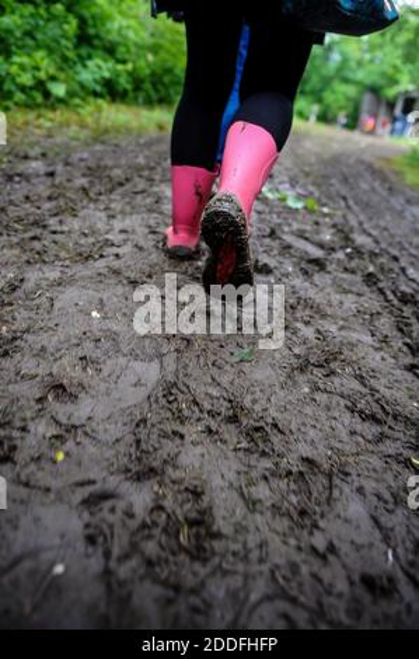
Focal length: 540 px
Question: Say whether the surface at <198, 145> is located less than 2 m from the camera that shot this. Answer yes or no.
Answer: Yes.

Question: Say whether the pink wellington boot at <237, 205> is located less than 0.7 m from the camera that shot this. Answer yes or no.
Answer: No.

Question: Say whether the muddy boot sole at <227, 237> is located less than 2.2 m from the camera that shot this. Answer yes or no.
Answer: Yes.

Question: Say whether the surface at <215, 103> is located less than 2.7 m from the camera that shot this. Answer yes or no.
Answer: Yes.

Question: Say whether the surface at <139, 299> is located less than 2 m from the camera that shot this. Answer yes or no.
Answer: Yes.

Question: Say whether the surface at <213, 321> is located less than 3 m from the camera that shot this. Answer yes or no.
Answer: Yes.

